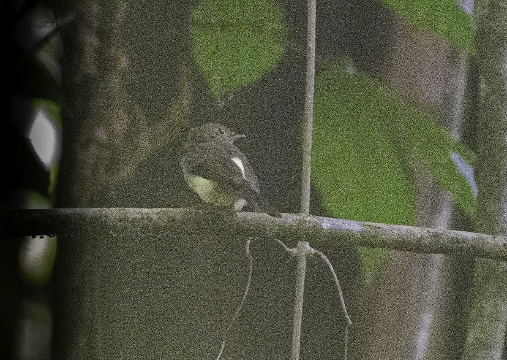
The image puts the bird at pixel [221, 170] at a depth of 58.3 cm.
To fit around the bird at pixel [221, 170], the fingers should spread 6.1 cm.
